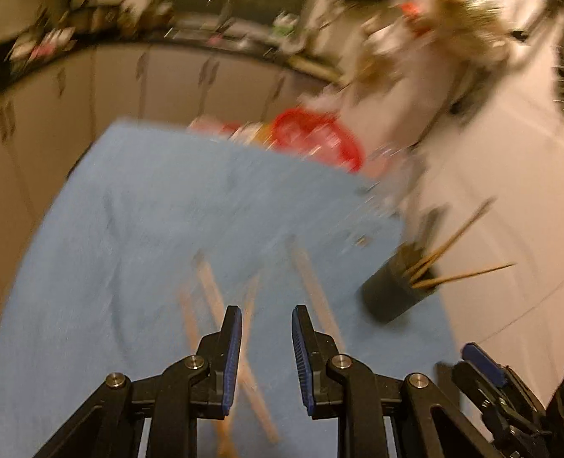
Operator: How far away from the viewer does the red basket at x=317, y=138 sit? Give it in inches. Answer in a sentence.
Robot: From the viewpoint of this photo, the red basket at x=317, y=138 is 31.0 inches away.
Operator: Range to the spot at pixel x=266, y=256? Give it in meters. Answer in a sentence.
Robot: The range from the camera to the spot at pixel x=266, y=256 is 0.355 meters.
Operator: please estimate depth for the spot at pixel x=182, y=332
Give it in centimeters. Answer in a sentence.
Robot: In this image, the depth of the spot at pixel x=182, y=332 is roughly 24.1 centimeters.
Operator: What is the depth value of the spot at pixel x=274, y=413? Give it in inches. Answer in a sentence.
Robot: The spot at pixel x=274, y=413 appears at a camera distance of 8.5 inches.
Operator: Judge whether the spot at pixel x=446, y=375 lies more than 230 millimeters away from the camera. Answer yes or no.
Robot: Yes.
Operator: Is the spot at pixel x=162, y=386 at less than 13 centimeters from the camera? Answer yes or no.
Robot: Yes.
